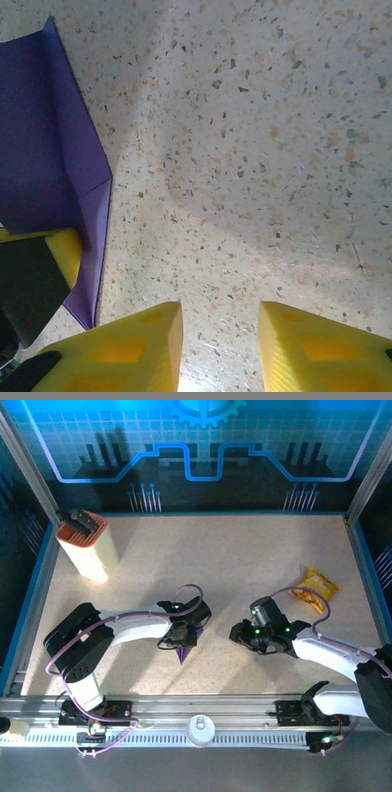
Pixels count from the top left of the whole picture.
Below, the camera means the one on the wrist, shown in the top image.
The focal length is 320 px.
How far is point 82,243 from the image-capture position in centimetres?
21.2

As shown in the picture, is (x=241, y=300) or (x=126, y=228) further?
(x=126, y=228)

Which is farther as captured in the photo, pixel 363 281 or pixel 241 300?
pixel 241 300

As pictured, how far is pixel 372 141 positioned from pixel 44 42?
0.185m

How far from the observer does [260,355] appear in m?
0.138

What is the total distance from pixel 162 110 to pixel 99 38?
5.3 cm

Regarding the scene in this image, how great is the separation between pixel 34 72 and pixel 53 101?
0.059 ft

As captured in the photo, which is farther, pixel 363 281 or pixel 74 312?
pixel 74 312

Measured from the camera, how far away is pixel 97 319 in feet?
0.756

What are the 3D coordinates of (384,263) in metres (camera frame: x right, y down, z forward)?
(0.059, 0.021, 0.096)

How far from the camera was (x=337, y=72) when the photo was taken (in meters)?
0.092

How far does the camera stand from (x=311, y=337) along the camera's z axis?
0.224ft

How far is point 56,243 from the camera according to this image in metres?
0.182

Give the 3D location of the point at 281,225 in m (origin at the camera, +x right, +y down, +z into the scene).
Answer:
(0.032, 0.011, 0.116)

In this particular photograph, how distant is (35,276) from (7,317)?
22mm

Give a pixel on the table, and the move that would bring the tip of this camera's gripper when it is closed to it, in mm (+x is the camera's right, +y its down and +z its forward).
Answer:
[320, 163], offset (33, -46, 9)

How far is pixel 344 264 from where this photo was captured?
0.104 m

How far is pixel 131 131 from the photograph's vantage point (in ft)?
0.521
